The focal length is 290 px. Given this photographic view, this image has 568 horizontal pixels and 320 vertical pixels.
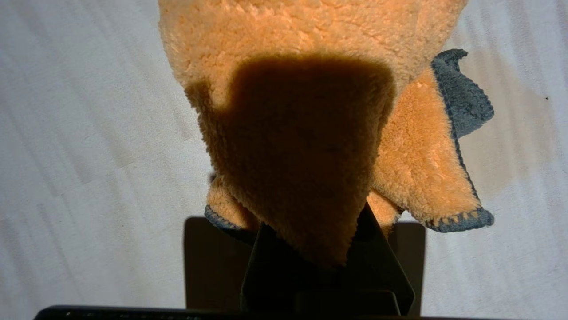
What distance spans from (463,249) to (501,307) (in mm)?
39

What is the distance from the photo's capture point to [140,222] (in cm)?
14.1

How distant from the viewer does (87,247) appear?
0.466ft

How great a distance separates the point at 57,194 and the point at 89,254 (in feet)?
0.108

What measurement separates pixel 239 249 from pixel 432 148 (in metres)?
0.101

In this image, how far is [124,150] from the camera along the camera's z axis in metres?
0.138

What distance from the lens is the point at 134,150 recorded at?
0.454 feet

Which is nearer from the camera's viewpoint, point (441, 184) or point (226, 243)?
point (441, 184)

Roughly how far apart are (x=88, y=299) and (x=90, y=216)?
0.043 metres

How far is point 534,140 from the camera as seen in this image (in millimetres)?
142

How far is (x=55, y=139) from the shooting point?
0.451 feet

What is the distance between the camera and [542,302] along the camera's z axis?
0.492 ft

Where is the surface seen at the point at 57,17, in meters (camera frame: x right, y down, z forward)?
(-0.106, -0.068, 0.133)

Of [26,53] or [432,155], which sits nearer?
[432,155]

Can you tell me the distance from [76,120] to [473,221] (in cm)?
17.0

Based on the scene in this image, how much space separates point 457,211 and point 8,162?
0.636 feet

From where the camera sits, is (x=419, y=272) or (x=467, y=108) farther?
(x=419, y=272)

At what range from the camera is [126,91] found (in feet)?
0.447

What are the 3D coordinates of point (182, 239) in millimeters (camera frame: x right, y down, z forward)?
(-51, 37, 143)

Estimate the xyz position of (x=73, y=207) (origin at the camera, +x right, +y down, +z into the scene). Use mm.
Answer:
(-104, 21, 140)

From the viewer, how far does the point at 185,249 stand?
0.470 feet
